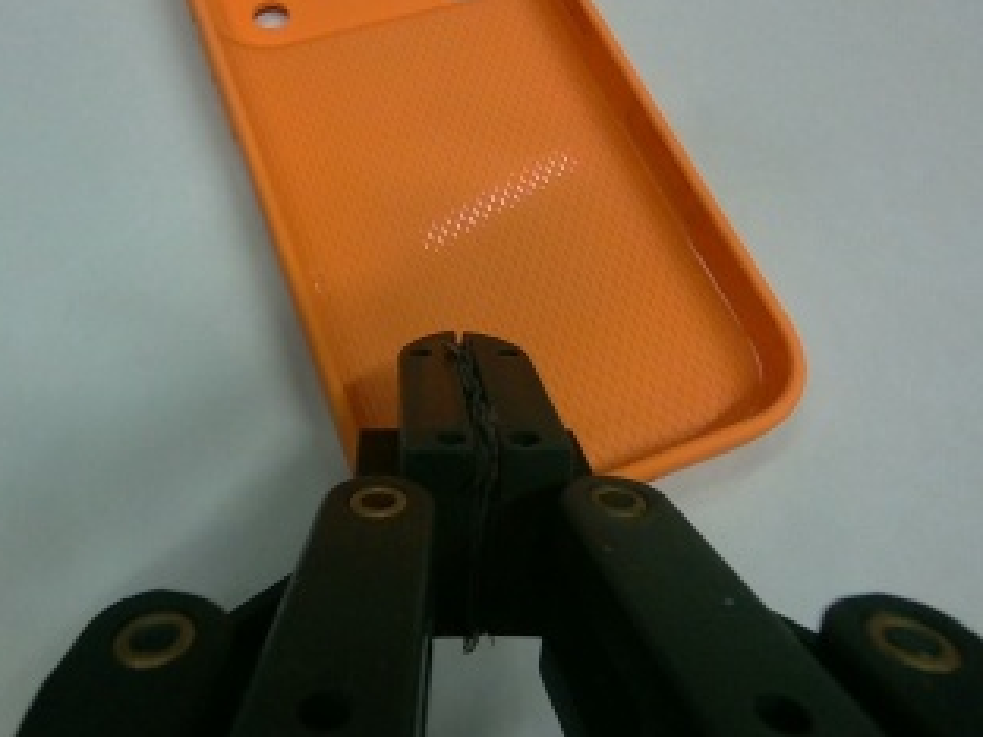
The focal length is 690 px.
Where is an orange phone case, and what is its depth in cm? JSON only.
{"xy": [483, 196], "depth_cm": 12.1}
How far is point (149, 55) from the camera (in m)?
0.145
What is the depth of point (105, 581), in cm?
10.5
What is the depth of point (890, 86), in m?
0.146
